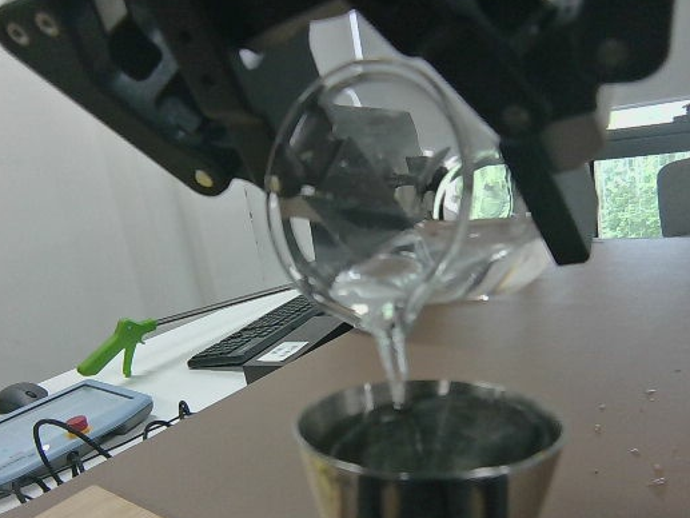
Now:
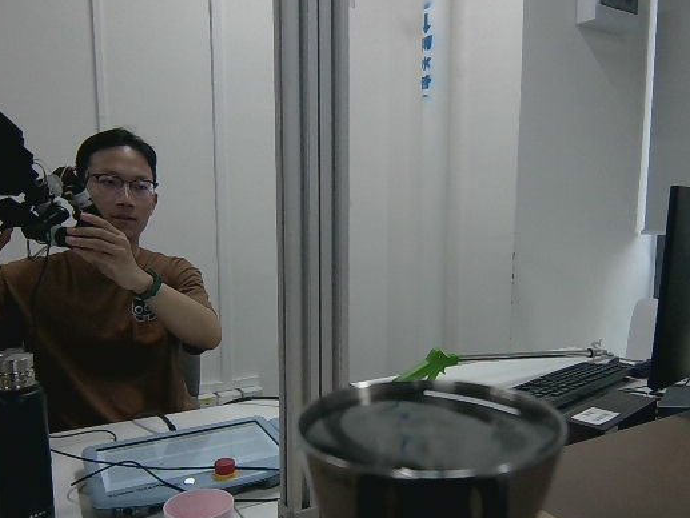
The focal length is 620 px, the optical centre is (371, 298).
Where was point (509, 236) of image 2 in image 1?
hidden
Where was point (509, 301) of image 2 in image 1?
[252, 240]
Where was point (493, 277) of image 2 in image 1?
[231, 219]
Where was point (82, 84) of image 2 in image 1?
out of view
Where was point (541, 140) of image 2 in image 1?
hidden
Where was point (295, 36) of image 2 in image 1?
out of view
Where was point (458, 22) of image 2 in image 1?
out of view
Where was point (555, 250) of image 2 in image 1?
hidden
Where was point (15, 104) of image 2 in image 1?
out of view
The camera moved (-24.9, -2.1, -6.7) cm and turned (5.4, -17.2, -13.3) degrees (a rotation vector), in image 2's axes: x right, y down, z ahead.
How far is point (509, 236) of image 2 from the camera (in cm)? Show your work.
Match in image 1: hidden, so can't triangulate
Depth by eye ≈ 245.0 cm
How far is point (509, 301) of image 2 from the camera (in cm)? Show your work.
Match in image 1: (252, 240)
Lens distortion: small
Corrected for the turn = (252, 240) rotated by (-5.4, 17.2, 13.3) degrees = (448, 295)
Parallax in x = 448 − 509 = -61 px
Pixels from centre = 448 − 371 = 77 px
Depth = (focal length × move right − pixels from centre × move ahead) ÷ parallax = (620 × (-24.9) − 77 × (-6.7)) ÷ (-61) = (-15438 − (-515.9)) ÷ (-61) = -14922.1 ÷ (-61) = 244.6 cm
